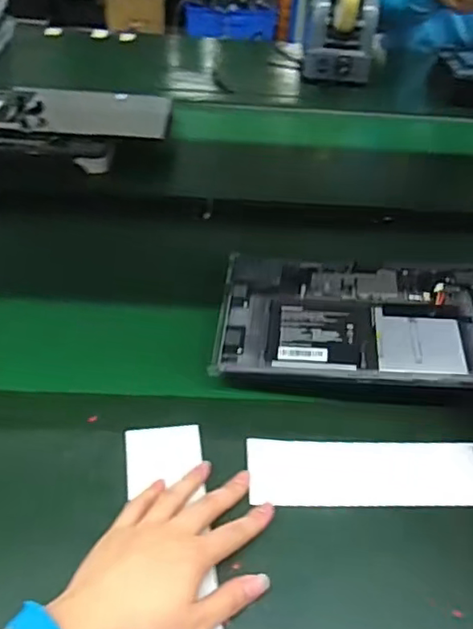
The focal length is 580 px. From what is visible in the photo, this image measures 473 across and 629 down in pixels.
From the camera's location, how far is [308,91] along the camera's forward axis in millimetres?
1171

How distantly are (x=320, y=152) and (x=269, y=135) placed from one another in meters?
0.104

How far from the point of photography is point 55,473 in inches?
17.46

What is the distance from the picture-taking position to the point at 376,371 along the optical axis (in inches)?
19.54

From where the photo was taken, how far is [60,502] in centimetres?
42.5

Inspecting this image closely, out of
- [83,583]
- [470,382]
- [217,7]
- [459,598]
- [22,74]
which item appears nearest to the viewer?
[83,583]

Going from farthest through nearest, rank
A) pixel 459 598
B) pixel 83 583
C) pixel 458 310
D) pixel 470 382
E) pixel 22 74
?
1. pixel 22 74
2. pixel 458 310
3. pixel 470 382
4. pixel 459 598
5. pixel 83 583

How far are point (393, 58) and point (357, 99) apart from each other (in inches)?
4.41

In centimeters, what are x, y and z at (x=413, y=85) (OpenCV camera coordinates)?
(39.0, -50.1, 135.4)

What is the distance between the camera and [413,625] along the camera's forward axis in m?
0.372

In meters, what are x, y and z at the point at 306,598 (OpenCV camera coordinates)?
(0.048, 0.192, 0.376)

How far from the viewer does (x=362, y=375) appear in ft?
1.622

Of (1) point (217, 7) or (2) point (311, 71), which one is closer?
(2) point (311, 71)

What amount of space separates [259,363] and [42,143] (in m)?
0.477

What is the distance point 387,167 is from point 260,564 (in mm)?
933

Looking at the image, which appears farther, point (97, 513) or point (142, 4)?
point (142, 4)

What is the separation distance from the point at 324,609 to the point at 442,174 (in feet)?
3.049

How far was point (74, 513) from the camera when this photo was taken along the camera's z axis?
41.8cm

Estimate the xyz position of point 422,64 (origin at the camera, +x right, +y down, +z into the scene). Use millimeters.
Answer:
(400, -534, 1329)

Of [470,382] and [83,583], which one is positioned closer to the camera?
[83,583]

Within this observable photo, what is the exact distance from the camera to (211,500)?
1.346ft

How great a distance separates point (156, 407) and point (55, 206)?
0.449 m

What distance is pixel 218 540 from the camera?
38.0cm
